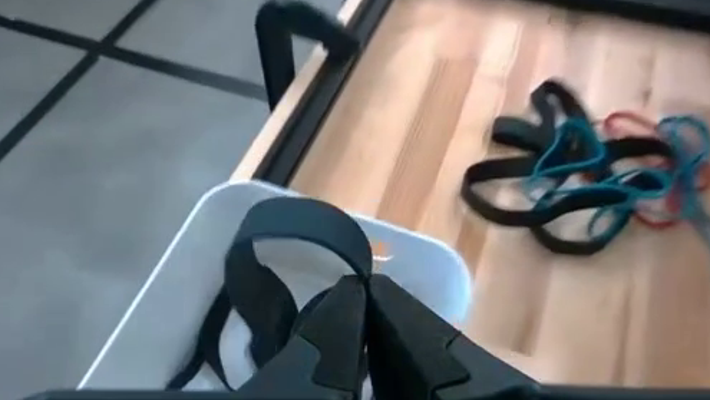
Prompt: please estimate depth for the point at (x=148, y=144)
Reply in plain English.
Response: Along the camera's viewing axis, the point at (x=148, y=144) is 1496mm out.

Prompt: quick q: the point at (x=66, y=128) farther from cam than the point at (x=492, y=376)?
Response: yep

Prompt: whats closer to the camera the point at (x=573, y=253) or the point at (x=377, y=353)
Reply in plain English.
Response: Of the point at (x=573, y=253) and the point at (x=377, y=353), the camera is closer to the point at (x=377, y=353).

